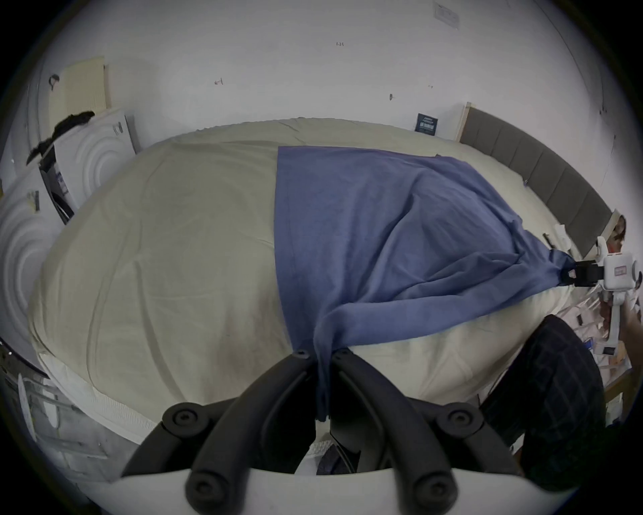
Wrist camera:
Question: camera to pixel (385, 148) distance pls
(Unit: cm) Reply in plain English.
Answer: I'd say 47.6 cm.

Question: How far back from the lens is pixel (378, 246), in cm? Reply in plain English.
Answer: It's roughly 21.1 cm from the lens.

Question: Tell me the distance from the viewpoint to pixel (275, 327). (Unit: cm) Reply in plain English.
Answer: Looks like 15.8 cm.

Question: Find the depth of pixel (430, 142). (Unit: cm) Reply in plain English.
Answer: 68.4 cm.

Question: Please report the distance between the lens and pixel (203, 122). (Unit: cm) Reply in plain English.
Answer: It's about 77.5 cm away.

